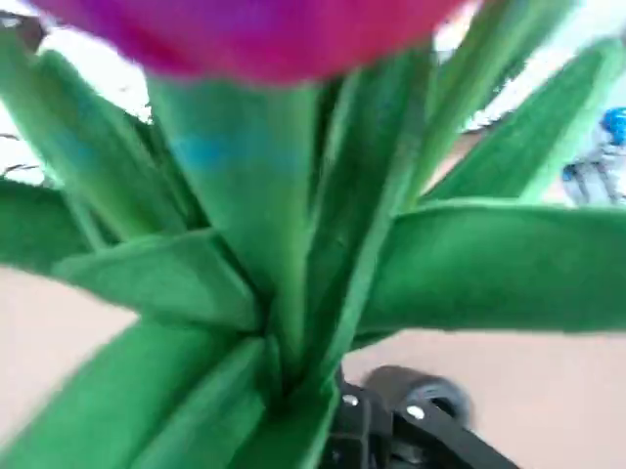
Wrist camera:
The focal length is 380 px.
depth reading for pixel (29,327) ... 59 cm
dist pixel (55,321) to pixel (540,374) ... 82 cm
pixel (479,367) → pixel (447,374) length ... 6 cm
